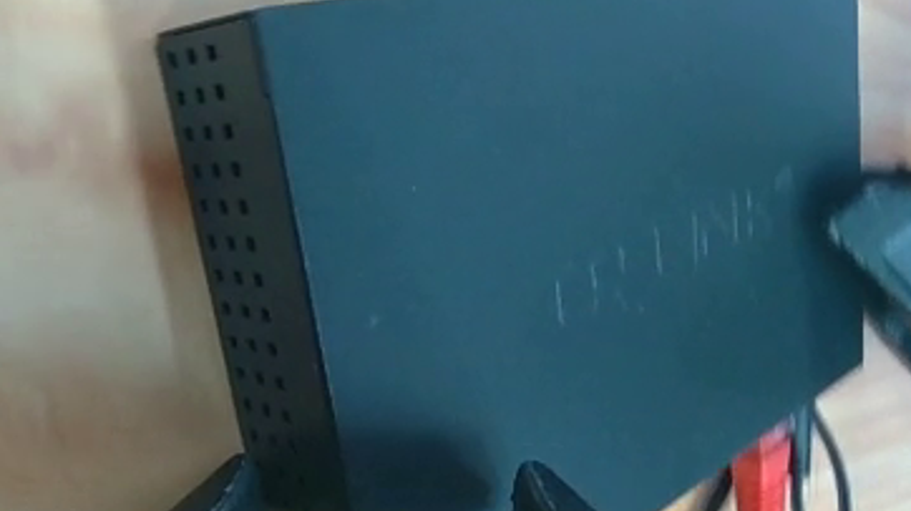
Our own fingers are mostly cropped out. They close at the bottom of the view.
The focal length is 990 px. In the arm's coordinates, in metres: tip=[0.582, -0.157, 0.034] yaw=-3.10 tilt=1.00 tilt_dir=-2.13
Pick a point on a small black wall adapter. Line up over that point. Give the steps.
Small black wall adapter: at (512, 215)
Where the gripper would land: (384, 489)
Offset right in the picture ≈ 0.016 m
Offset up in the picture ≈ 0.041 m
Picture right, in the arm's axes = (cos(yaw), sin(yaw)) = (cos(-3.10), sin(-3.10)) = (-0.999, -0.042)
Picture up, in the arm's axes = (-sin(yaw), cos(yaw)) = (0.042, -0.999)
Move = offset right × picture right + offset up × picture up = 0.016 × (-0.999, -0.042) + 0.041 × (0.042, -0.999) = (-0.014, -0.042) m
Target = tip + move = (0.582, -0.157) + (-0.014, -0.042) = (0.568, -0.199) m
Length of the move = √((-0.014)² + (-0.042)²) = 0.044 m
Lined up already (within 0.02 m)? 0.044 ≥ 0.02, so no
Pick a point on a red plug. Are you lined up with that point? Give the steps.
Red plug: at (768, 474)
Where the gripper would land: (384, 489)
Offset right in the picture ≈ 0.119 m
Offset up in the picture ≈ -0.014 m
Picture right, in the arm's axes = (cos(yaw), sin(yaw)) = (cos(-3.10), sin(-3.10)) = (-0.999, -0.042)
Picture up, in the arm's axes = (-sin(yaw), cos(yaw)) = (0.042, -0.999)
Move = offset right × picture right + offset up × picture up = 0.119 × (-0.999, -0.042) + (-0.014) × (0.042, -0.999) = (-0.119, 0.009) m
Target = tip + move = (0.582, -0.157) + (-0.119, 0.009) = (0.463, -0.148) m
Length of the move = √((-0.119)² + 0.009²) = 0.119 m
Lined up (within 0.02 m)? 0.119 ≥ 0.02, so no
